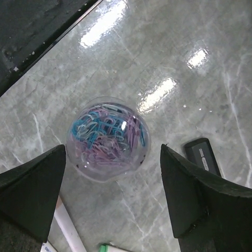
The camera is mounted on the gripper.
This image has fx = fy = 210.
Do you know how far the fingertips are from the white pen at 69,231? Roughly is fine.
11 cm.

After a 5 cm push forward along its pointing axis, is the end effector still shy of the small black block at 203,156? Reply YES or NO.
NO.

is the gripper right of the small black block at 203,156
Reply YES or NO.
NO.

